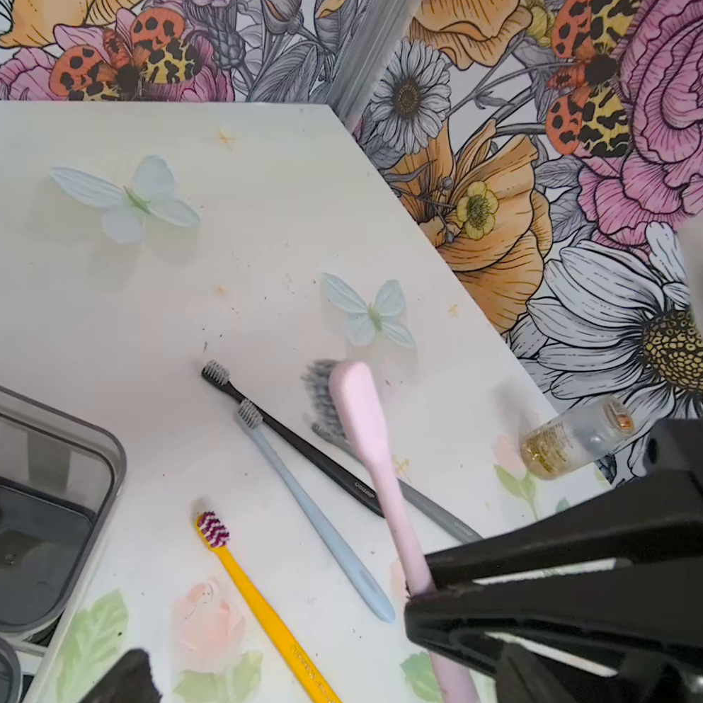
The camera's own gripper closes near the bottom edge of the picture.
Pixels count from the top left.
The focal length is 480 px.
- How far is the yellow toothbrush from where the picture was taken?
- It's about 30.3 centimeters away.
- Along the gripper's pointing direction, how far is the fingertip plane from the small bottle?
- Around 33.1 centimeters to go.
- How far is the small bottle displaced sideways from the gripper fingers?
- Roughly 23.4 centimeters to the right.
